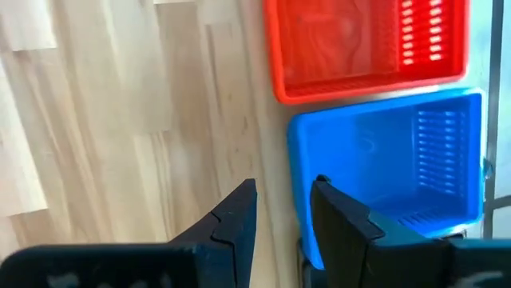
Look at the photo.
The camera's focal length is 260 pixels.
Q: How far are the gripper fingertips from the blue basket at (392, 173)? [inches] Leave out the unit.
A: 10
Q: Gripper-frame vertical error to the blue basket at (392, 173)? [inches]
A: down 4
